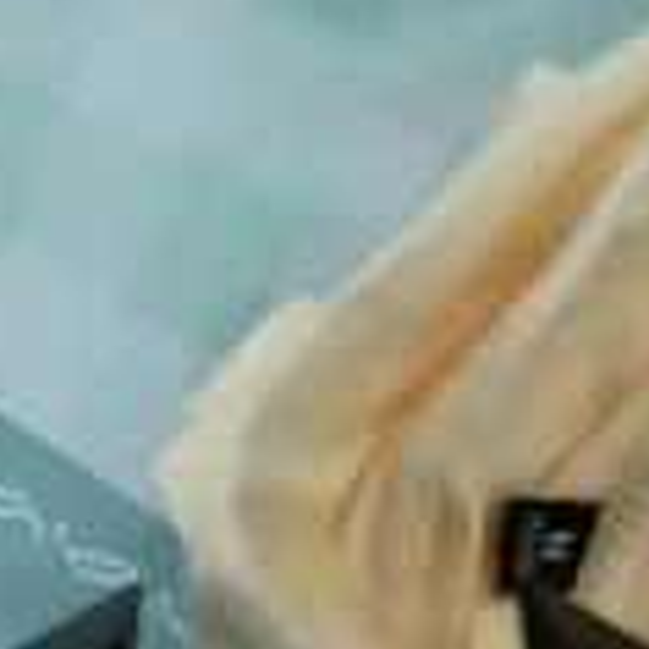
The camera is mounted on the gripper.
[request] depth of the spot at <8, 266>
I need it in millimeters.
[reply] 327mm
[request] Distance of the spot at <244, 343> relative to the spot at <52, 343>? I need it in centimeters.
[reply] 5.8cm
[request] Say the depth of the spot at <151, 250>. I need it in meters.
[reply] 0.306m
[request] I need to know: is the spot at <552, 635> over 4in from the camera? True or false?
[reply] true
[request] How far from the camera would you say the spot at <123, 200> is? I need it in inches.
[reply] 12.3in
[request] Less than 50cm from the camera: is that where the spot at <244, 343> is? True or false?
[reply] true
